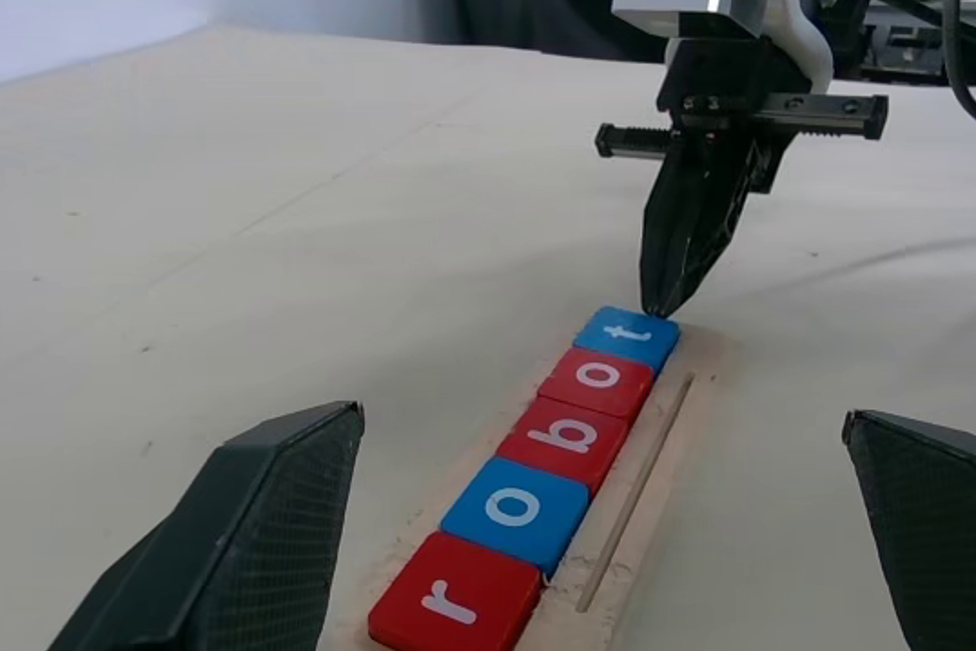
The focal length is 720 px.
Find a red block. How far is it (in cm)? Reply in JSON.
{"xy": [459, 601], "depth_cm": 15.4}
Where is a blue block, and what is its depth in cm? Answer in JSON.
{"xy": [521, 510], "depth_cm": 17.7}
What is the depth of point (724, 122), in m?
0.259
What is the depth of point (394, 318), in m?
0.276
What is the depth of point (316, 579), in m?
0.082
